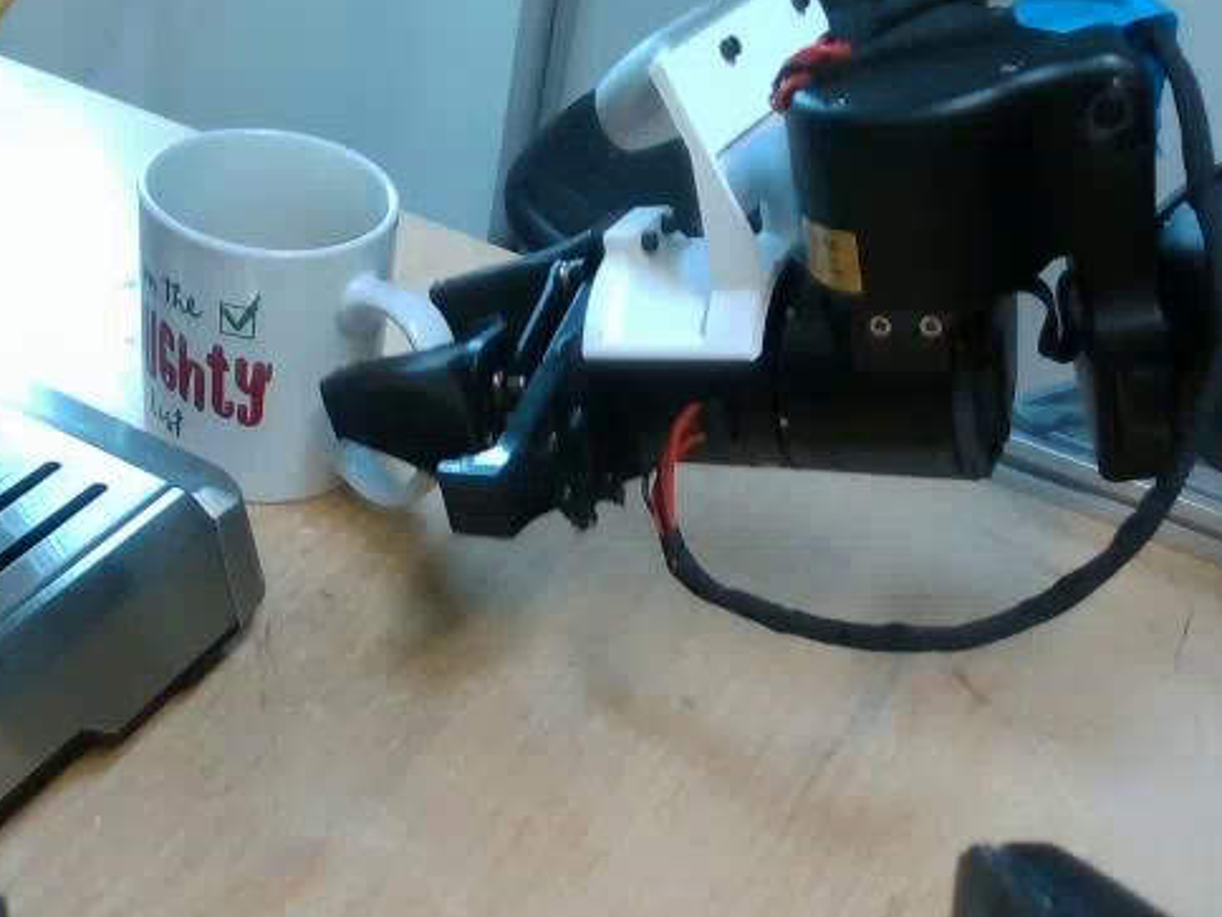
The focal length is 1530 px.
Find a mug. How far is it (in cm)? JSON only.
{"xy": [263, 291], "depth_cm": 45.2}
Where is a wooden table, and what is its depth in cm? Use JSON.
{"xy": [629, 872], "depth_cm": 41.0}
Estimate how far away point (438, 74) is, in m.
1.188
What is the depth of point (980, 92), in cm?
30.6
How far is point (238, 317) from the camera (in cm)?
45.9
